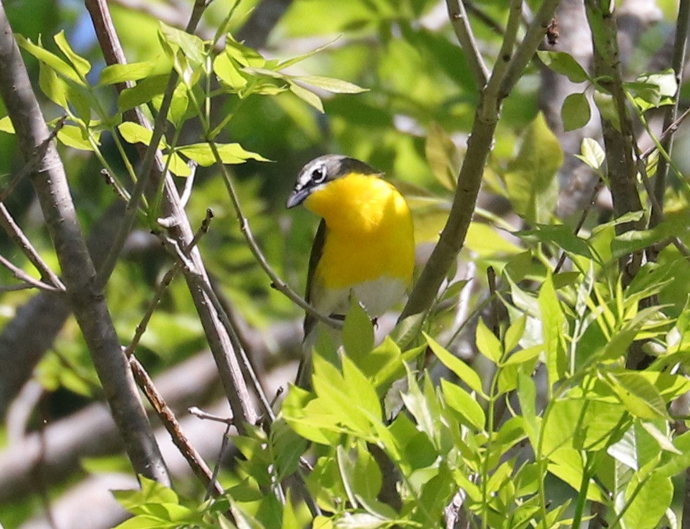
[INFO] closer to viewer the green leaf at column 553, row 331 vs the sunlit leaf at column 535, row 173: The green leaf
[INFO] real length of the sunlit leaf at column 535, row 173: 6.2 centimetres
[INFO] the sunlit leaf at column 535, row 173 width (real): 2.8 centimetres
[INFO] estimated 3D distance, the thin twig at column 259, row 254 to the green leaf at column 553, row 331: 24.1 centimetres
